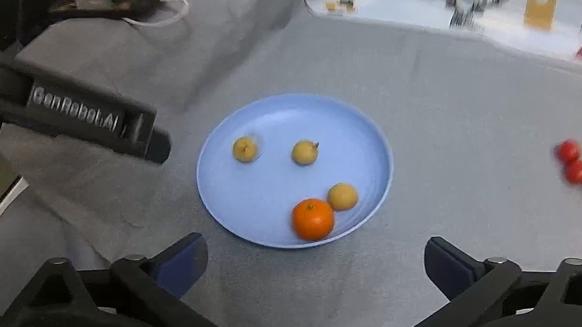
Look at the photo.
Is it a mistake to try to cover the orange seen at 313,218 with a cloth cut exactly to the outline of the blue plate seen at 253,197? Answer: no
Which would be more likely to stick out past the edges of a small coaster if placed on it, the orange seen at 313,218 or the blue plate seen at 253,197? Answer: the blue plate
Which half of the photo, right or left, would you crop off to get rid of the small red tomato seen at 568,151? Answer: right
